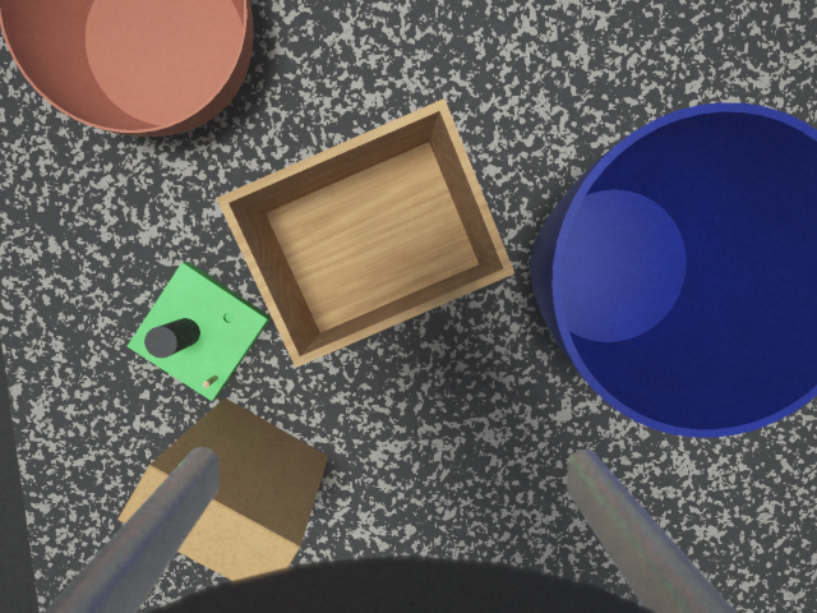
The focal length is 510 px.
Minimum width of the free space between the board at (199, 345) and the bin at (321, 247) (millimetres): 23
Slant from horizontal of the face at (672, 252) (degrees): 0
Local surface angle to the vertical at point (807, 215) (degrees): 9
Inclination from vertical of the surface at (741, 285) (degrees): 12
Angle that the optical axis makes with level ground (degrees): 83
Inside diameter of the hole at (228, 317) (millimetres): 7
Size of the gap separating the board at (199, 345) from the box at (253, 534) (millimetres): 5
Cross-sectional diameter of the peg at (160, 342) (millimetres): 20
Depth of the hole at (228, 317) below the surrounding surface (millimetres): 4
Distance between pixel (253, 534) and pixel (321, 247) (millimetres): 189
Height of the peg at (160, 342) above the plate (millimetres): 39
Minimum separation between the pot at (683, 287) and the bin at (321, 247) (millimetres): 14
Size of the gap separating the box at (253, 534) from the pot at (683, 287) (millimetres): 170
